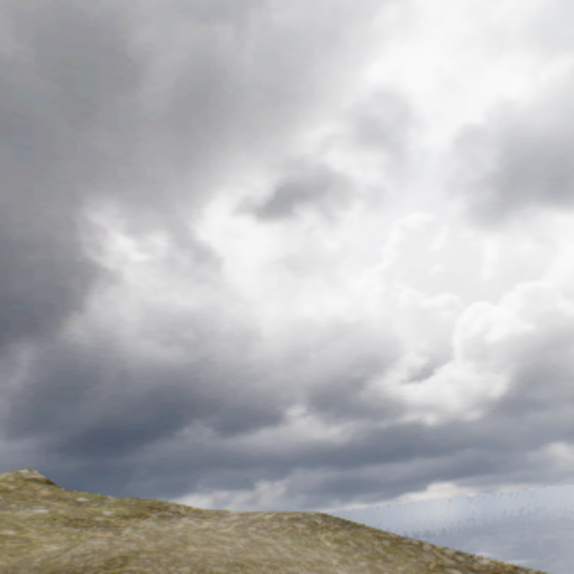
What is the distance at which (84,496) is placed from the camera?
150ft

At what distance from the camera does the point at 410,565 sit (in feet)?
99.3

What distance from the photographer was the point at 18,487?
45850 millimetres

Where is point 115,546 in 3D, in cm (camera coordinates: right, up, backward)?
(-670, -1035, -2096)

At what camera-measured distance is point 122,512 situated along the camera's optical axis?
4059 centimetres

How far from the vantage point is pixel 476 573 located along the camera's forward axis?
3028cm

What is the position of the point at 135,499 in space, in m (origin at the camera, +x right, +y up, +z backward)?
(-12.50, -18.03, -44.63)

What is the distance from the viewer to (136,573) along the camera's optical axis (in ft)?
60.3

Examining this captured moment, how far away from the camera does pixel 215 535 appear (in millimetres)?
26305

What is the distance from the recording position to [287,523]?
35158mm

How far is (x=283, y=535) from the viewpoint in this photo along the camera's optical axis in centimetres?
3145
